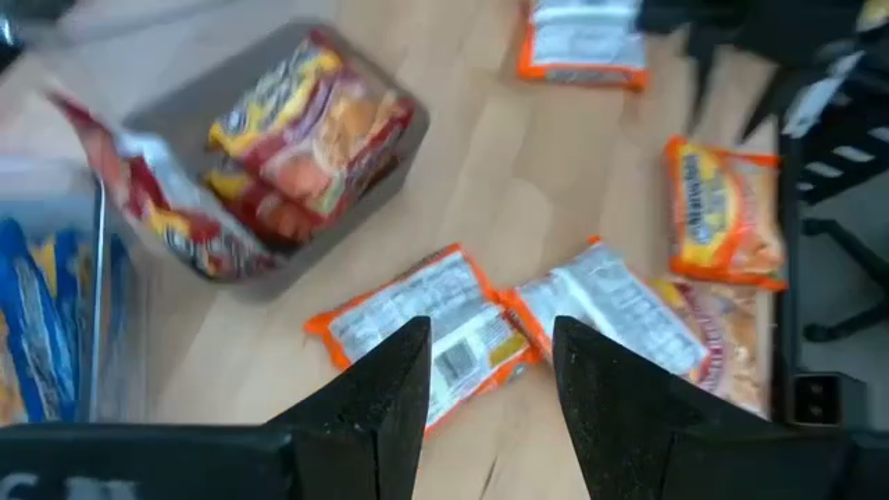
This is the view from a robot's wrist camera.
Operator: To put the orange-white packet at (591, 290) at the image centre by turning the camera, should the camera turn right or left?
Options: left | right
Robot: right
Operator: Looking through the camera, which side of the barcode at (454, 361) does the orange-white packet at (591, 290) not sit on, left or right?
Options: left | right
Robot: left
